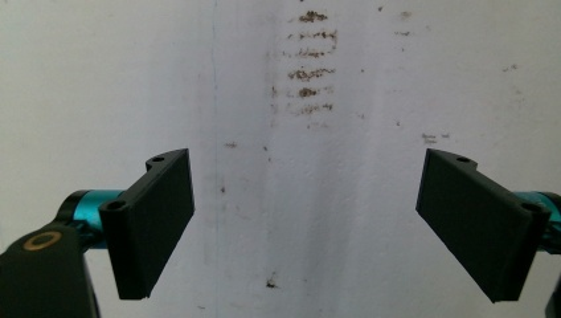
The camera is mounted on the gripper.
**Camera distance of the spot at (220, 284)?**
21.1 centimeters.

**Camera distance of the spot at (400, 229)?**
18.9 centimeters.

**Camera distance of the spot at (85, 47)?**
19.6 centimeters.

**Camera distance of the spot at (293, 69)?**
18.1 centimeters.

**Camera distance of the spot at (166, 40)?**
18.9 centimeters.

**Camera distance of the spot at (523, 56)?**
16.4 centimeters.

